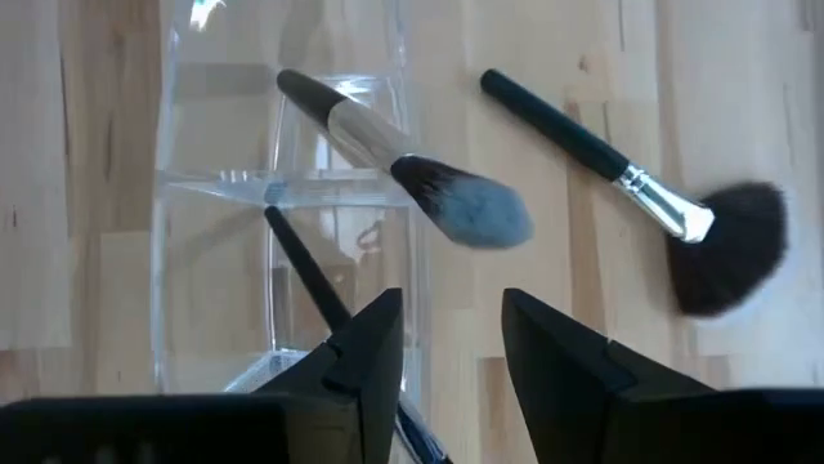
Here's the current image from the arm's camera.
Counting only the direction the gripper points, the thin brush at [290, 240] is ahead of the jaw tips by 8 cm.
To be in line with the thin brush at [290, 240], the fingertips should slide 7 cm left.
